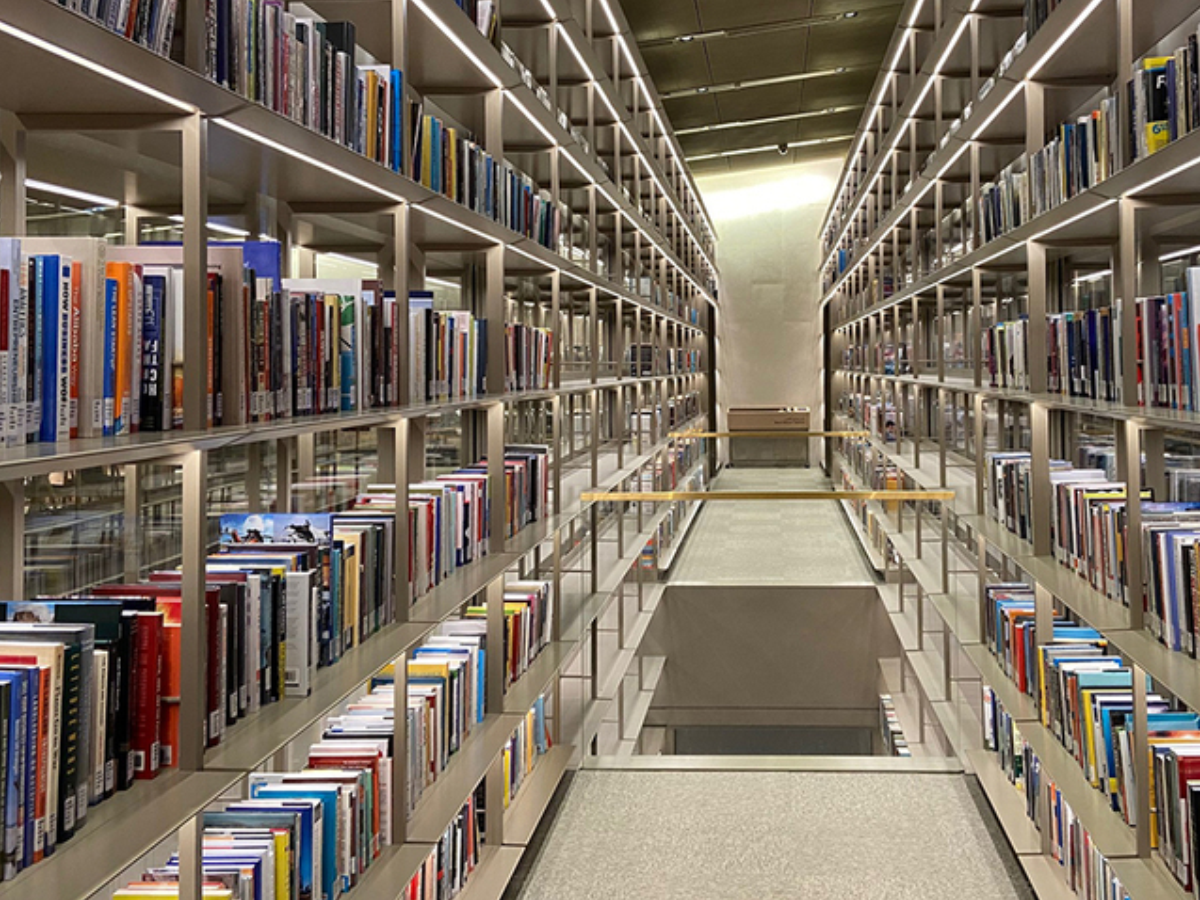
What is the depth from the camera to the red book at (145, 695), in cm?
141.9
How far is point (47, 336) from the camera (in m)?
1.303
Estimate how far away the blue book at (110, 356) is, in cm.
140.3
